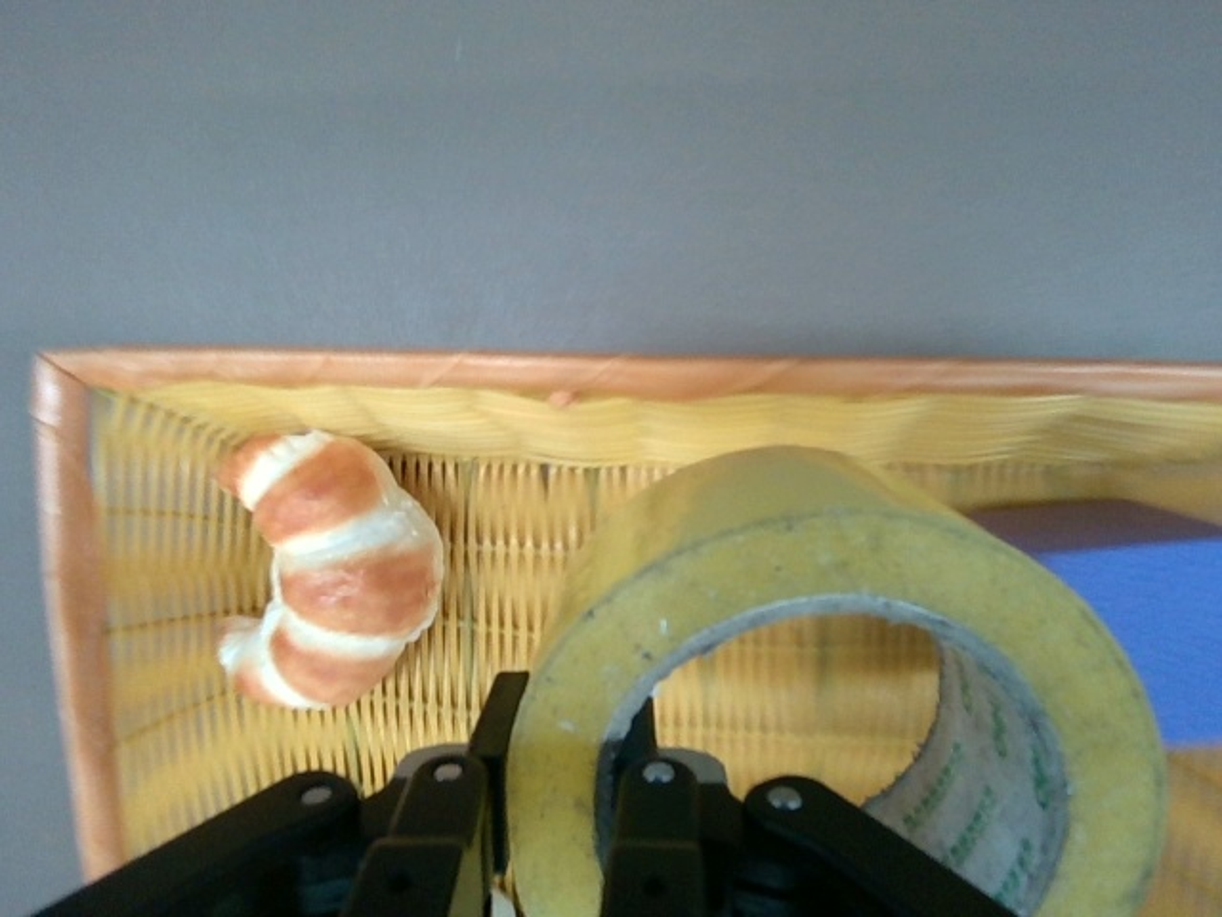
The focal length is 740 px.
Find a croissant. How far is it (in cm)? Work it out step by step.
Position in the image: (335, 564)
Opposite edges: (329, 708), (335, 437)
Size in the image = √((335 − 329)² + (708 − 437)²) = 271 px
Physical size ≈ 9.2 cm
Depth = focal length × physical size / size in the image = 740 × 9.2 / 271 = 25.1 cm
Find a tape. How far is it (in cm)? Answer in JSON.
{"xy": [802, 554], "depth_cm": 11.5}
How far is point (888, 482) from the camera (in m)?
0.139
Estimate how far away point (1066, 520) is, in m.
0.236
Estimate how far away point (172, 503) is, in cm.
25.4
